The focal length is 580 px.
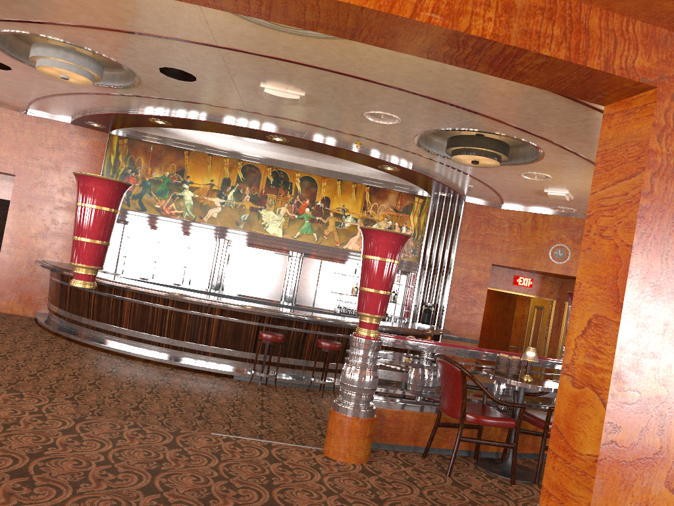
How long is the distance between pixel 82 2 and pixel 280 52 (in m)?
1.75

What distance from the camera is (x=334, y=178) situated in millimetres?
11347

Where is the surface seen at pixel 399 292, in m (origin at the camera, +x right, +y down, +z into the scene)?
(1.25, 0.64, 11.76)

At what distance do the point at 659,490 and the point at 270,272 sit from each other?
32.1 ft

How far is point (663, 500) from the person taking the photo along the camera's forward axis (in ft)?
6.56

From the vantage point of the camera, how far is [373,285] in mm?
4078

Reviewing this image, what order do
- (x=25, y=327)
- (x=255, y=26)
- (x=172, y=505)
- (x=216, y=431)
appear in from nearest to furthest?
(x=172, y=505) < (x=255, y=26) < (x=216, y=431) < (x=25, y=327)

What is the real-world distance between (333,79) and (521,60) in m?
4.17

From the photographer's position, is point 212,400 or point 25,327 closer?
point 212,400

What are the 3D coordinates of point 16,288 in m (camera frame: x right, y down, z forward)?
(-5.72, 0.50, 10.41)

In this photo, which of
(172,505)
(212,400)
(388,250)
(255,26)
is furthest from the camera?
(212,400)

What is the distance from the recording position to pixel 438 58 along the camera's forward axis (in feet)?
6.73

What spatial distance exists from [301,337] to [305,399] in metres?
1.10

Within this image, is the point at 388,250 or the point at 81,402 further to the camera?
the point at 81,402

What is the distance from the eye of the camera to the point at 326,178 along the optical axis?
11394 mm

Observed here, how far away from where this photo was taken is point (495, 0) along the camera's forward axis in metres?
1.84

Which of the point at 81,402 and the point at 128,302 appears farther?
the point at 128,302

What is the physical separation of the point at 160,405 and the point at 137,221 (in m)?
5.64

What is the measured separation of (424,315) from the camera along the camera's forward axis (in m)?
11.2

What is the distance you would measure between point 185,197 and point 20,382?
18.4ft

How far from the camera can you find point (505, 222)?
37.6 ft

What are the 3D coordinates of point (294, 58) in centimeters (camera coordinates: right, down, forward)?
(-40, -191, 553)

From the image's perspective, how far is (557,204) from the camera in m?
10.4
